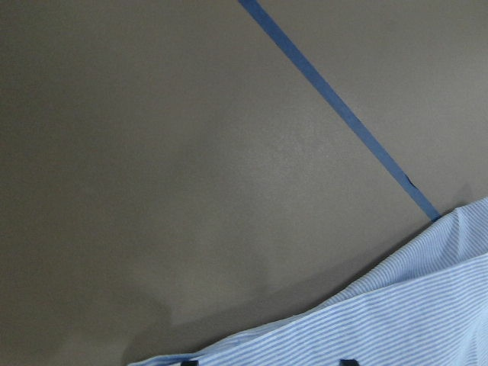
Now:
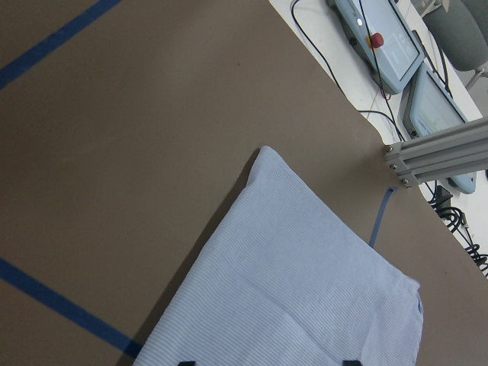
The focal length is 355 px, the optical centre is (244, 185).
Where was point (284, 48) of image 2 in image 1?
out of view
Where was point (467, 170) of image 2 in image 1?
out of view
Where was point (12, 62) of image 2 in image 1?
out of view
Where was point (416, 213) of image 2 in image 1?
out of view
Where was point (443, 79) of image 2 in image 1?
out of view
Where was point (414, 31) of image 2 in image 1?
out of view
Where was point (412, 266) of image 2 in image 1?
out of view
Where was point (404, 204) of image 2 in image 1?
out of view
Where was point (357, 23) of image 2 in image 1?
out of view
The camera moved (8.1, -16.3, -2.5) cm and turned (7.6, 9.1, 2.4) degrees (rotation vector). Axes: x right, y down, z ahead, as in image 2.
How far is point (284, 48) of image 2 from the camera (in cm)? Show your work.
Match in image 1: out of view, so can't triangulate
Depth: about 44.0 cm
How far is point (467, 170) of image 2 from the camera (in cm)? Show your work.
Match in image 1: out of view, so can't triangulate
Depth: about 46.6 cm
